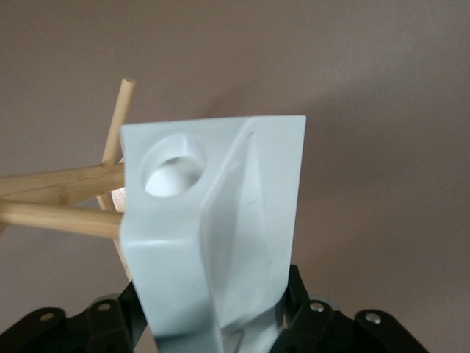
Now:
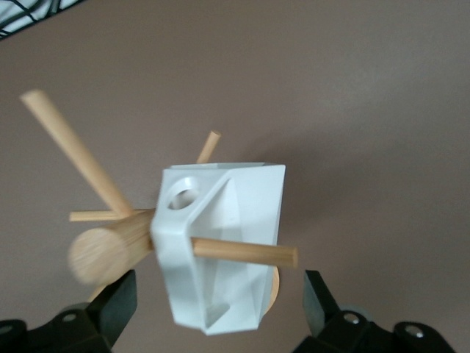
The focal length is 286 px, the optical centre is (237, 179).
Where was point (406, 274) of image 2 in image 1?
[381, 242]
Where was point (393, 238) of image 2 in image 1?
[368, 204]
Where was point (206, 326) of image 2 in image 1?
moved
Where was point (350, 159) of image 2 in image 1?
[321, 117]
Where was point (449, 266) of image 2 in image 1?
[428, 232]
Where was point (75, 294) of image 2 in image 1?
[31, 267]
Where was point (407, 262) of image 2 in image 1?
[383, 229]
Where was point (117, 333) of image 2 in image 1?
on the gripper
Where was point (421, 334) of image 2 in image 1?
on the gripper
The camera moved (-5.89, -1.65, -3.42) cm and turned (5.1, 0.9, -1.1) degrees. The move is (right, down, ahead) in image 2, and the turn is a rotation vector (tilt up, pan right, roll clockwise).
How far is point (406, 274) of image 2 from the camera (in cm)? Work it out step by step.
Same point in image 1: (381, 242)
Lens distortion: small
Corrected for the turn = (381, 242) rotated by (-5.1, -0.9, 1.1) degrees = (377, 271)
Parallax in x = 377 - 406 = -29 px
Pixels from centre = 377 - 237 = 140 px
Depth = (focal length * move right - pixels from centre * move ahead) / parallax = (286 * (-5.89) - 140 * (-3.42)) / (-29) = (-1684.54 - (-478.8)) / (-29) = -1205.74 / (-29) = 41.6 cm
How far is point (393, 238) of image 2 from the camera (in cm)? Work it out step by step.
Same point in image 1: (368, 204)
Lens distortion: small
Corrected for the turn = (368, 204) rotated by (-5.1, -0.9, 1.1) degrees = (363, 232)
Parallax in x = 363 - 393 = -30 px
Pixels from centre = 363 - 237 = 126 px
Depth = (focal length * move right - pixels from centre * move ahead) / parallax = (286 * (-5.89) - 126 * (-3.42)) / (-30) = (-1684.54 - (-430.92)) / (-30) = -1253.62 / (-30) = 41.8 cm
